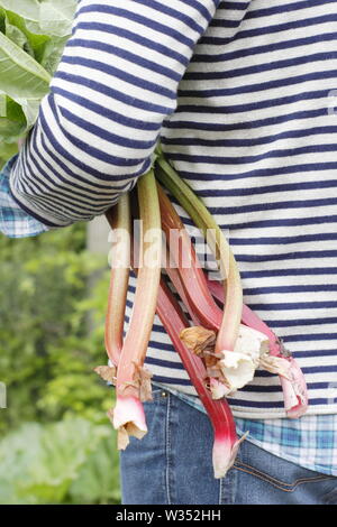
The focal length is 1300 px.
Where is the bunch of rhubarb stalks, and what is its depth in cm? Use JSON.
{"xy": [197, 334], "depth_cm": 137.8}
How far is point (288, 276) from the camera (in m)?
1.452
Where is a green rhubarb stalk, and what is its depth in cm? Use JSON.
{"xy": [217, 250], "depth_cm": 145.4}
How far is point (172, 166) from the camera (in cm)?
150.8
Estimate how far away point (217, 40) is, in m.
1.408
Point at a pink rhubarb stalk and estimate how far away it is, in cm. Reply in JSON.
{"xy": [139, 321], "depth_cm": 140.7}
